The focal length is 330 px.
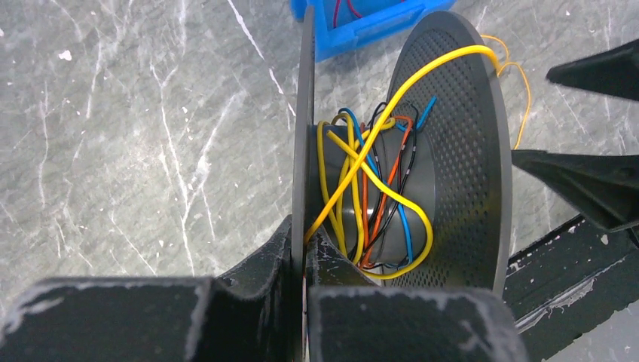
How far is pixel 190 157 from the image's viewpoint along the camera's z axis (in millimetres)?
348

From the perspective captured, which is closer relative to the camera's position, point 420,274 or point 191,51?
point 420,274

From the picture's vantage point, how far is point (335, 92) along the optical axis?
36.0cm

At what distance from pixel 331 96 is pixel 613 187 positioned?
9.91 inches

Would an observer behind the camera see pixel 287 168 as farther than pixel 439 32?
Yes

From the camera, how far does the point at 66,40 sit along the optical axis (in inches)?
13.40

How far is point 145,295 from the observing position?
0.033 metres

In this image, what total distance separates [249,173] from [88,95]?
0.189 m

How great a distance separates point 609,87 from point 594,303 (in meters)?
0.276

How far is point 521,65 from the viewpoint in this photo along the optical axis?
0.374 meters

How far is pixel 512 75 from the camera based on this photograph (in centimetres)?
37.3

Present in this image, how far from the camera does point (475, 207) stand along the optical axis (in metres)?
0.118

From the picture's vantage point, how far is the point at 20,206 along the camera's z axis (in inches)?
13.24

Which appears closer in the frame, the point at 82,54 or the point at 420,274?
the point at 420,274

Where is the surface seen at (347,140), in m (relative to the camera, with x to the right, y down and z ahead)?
(0.014, -0.021, 0.159)

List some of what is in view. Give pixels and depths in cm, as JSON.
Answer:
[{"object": "spool", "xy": [467, 151], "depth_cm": 12.5}]

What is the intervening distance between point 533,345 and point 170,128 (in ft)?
1.552

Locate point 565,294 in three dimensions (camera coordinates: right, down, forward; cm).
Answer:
(28.6, 12.9, 37.2)
